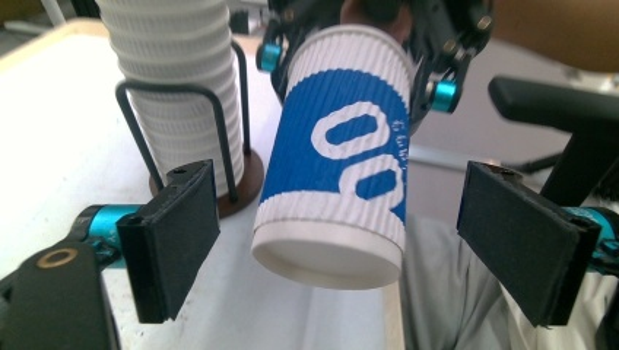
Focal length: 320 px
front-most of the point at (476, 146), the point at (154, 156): The point at (154, 156)
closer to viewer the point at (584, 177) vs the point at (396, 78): The point at (396, 78)
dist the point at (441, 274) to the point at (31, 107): 52.3 cm
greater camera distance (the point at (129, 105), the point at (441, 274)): The point at (441, 274)
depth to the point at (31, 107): 38.0 cm
